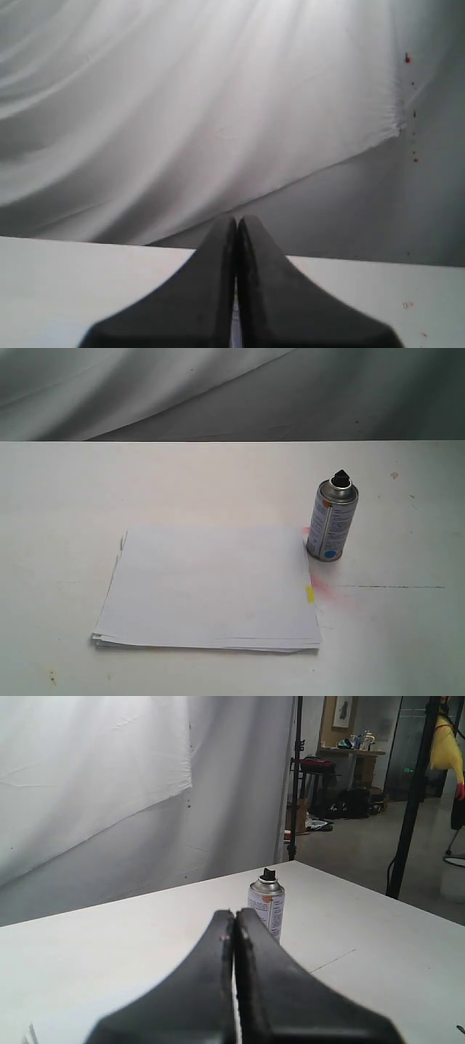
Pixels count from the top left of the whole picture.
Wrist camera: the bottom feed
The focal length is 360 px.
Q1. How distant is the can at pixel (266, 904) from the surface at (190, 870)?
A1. 2.6 feet

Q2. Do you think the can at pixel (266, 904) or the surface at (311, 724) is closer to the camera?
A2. the can at pixel (266, 904)

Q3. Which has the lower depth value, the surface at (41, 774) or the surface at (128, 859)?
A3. the surface at (41, 774)

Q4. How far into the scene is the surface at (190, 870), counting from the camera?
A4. 4.4 feet

